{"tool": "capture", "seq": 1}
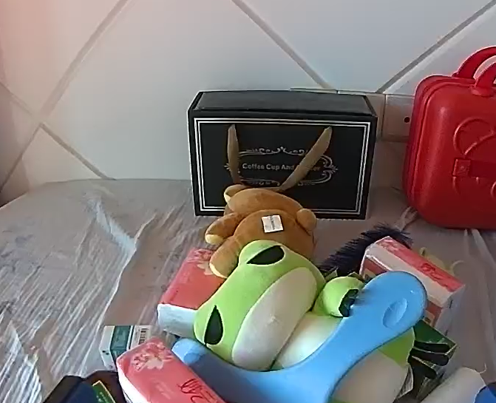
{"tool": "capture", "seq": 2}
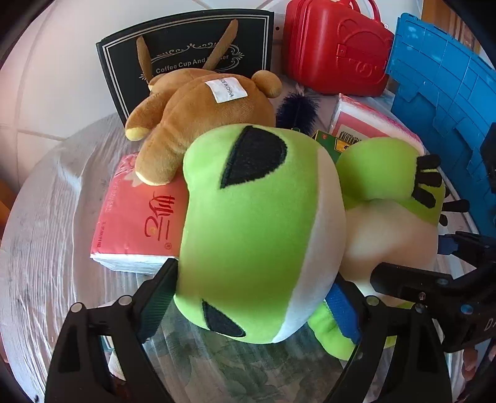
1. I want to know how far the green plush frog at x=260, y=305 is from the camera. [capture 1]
Depth: 383 millimeters.
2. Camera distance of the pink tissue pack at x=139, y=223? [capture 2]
It's about 110 millimeters away.
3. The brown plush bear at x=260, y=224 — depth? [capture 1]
About 485 millimeters from the camera.
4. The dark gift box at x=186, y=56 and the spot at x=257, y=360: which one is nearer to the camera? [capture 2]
Should be the spot at x=257, y=360.
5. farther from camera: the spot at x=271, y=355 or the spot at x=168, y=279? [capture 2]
The spot at x=271, y=355 is the more distant one.
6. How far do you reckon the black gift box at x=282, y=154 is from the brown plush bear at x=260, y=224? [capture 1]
Roughly 197 millimeters.
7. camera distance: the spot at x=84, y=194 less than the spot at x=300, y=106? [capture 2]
Yes
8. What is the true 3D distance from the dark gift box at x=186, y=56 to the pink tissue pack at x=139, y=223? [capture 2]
Roughly 251 millimeters.
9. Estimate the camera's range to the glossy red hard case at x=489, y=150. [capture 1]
Close to 587 millimeters.
